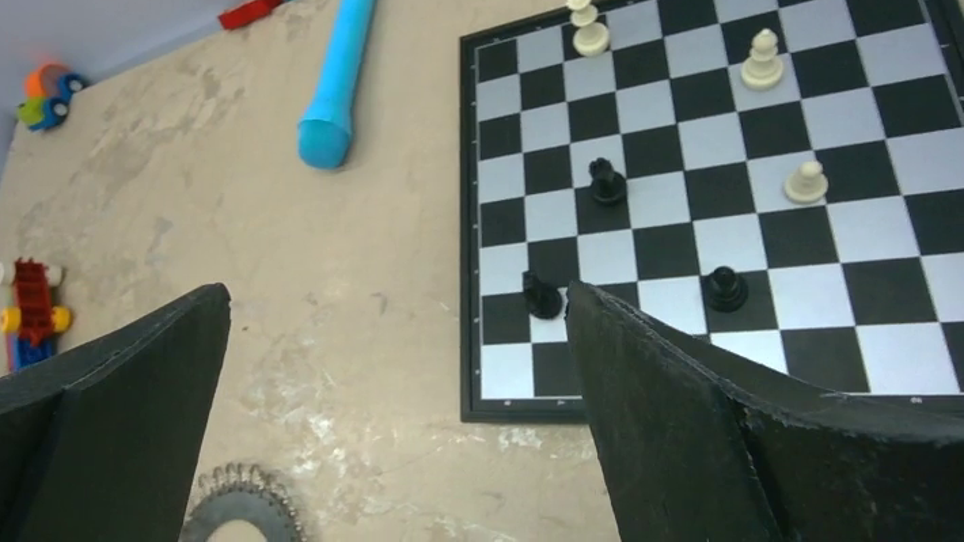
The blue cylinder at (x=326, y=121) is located 0.39 metres from the end effector's fingertips.
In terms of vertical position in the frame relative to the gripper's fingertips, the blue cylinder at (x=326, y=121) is further up.
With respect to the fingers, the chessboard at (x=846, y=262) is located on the right.
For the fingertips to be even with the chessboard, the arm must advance 0.13 metres.
